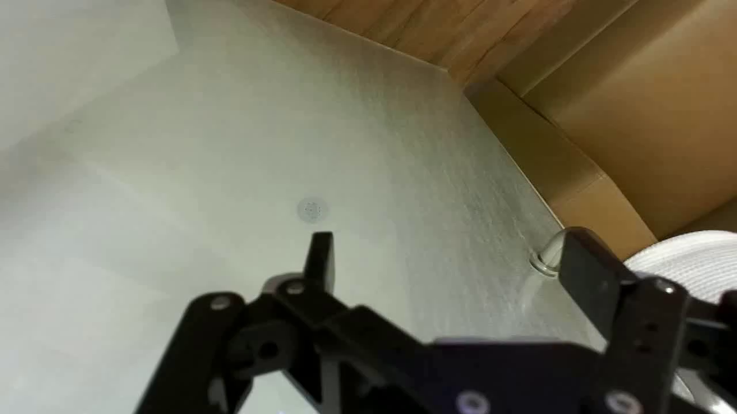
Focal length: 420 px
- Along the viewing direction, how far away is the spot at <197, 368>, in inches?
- 3.4 in
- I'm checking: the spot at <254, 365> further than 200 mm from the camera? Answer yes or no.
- No
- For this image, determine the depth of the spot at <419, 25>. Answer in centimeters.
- 112.1 cm
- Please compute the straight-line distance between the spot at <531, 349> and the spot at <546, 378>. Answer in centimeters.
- 1.0 cm
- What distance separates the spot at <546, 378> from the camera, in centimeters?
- 8.6 cm
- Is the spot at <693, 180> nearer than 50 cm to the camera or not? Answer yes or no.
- No
